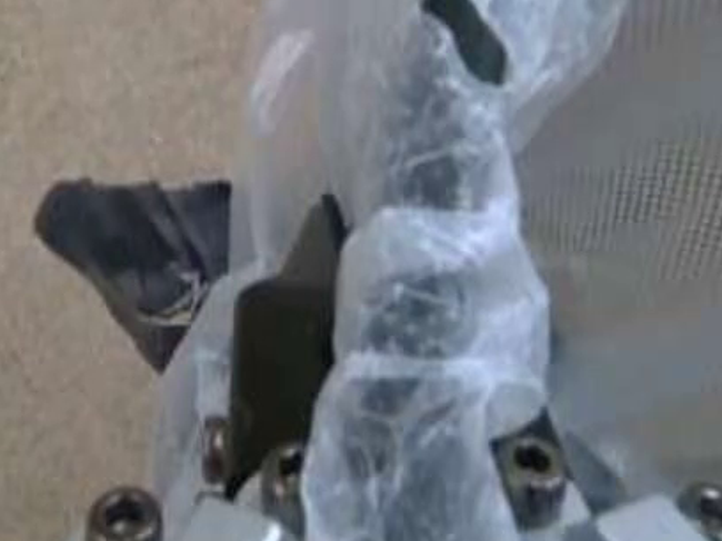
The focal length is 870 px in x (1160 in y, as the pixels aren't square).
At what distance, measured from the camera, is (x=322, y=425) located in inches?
4.25

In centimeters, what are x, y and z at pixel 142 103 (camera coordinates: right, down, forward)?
(-11.4, -6.5, 44.4)

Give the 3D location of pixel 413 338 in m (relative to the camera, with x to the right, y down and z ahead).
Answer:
(0.006, 0.006, 0.110)

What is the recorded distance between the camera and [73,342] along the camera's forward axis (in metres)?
0.400

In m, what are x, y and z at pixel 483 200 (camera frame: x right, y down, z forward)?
(0.016, -0.007, 0.114)

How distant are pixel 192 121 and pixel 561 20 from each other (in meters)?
0.346

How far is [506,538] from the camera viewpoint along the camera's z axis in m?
0.104

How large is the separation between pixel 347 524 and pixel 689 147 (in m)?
0.169

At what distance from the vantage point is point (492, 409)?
111mm

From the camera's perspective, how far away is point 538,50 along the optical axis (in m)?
0.121

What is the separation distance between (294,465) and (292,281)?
0.080 ft

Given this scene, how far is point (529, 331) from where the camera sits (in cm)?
11.4

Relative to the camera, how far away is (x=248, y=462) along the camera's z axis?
0.121m

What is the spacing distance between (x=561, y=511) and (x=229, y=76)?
38.1cm

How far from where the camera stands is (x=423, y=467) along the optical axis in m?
0.105

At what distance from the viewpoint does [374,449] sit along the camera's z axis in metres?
0.106

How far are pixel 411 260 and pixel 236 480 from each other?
0.035 meters
